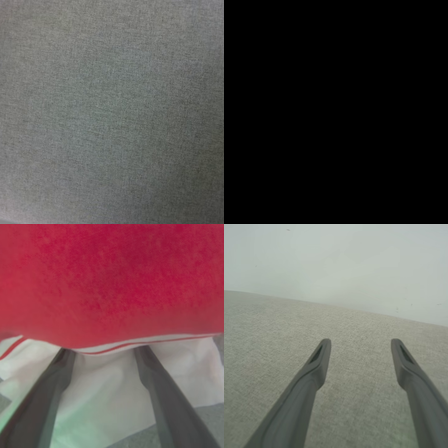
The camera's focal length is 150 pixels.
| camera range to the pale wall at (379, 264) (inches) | 16.0 |
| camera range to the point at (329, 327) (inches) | 9.2 |
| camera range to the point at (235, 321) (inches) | 10.5 |
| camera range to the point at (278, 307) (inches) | 12.8 |
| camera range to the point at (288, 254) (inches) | 21.9 |
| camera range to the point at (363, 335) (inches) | 8.1 |
